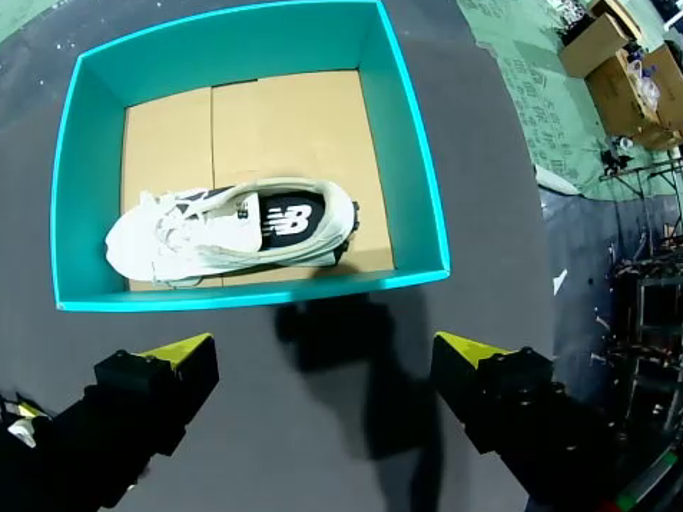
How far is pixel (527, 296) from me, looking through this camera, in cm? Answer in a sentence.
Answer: Pixel (527, 296) has a depth from the camera of 40.5 cm.
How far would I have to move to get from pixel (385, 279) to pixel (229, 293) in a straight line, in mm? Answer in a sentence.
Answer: Pixel (229, 293) lies at a distance from pixel (385, 279) of about 126 mm.
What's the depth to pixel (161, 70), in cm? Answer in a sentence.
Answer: Measured from the camera, pixel (161, 70) is 28.2 cm away.
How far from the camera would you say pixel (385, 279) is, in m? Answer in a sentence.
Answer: The distance from the camera to pixel (385, 279) is 0.233 m.
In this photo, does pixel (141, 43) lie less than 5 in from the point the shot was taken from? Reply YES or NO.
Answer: NO.
